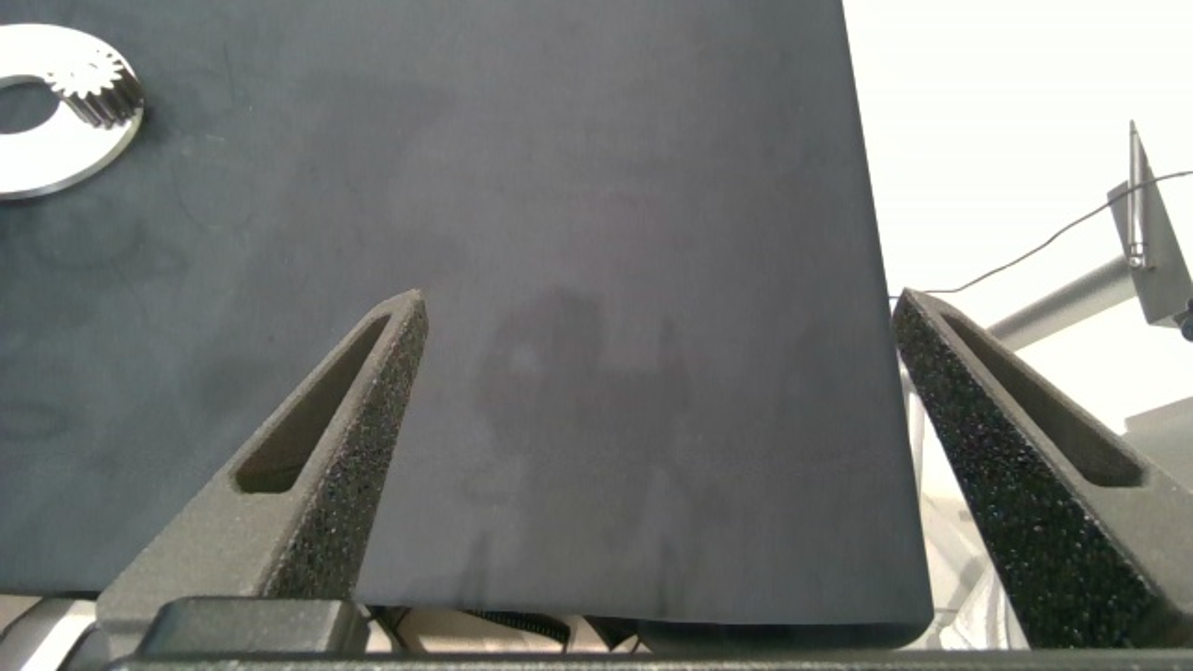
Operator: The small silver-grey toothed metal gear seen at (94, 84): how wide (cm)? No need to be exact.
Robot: 4 centimeters
